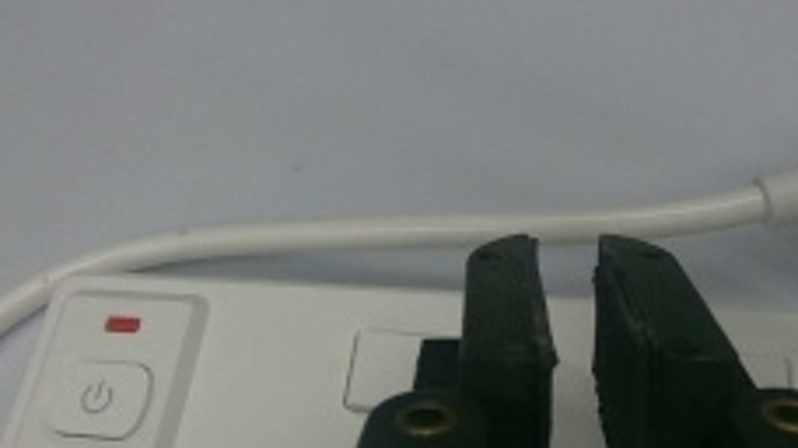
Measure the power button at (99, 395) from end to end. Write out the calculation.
Physical size: about 1.4 cm
Edges: (99, 362), (99, 439)
Size in the image = 439 - 362 = 77 px
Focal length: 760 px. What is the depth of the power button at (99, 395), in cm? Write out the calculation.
Distance from the camera = focal length * physical size / size in the image = 760 * 1.4 / 77 = 13.8 cm
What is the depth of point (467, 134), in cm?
18.0
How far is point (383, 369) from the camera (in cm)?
13.0
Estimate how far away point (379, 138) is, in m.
0.18
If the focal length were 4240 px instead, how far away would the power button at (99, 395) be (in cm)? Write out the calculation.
Distance from the camera = focal length * physical size / size in the image = 4240 * 1.4 / 77 = 77.1 cm
